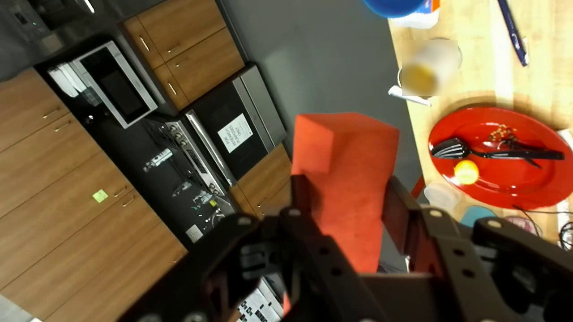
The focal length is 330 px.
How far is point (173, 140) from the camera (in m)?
2.71
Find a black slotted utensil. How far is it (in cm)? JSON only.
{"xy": [449, 149], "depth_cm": 69.9}
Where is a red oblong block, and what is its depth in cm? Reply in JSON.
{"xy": [353, 142], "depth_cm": 14.8}
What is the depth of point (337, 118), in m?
0.17
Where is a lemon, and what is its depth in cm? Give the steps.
Location: (466, 171)
Endpoints: (466, 159), (466, 184)
Apparent size = 184 - 159 = 25 px
Real size ≈ 5.6 cm
Distance = focal length × real size / apparent size = 330 × 5.6 / 25 = 73.9 cm
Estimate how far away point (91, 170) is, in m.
2.48
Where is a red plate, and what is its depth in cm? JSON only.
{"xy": [506, 181], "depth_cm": 68.3}
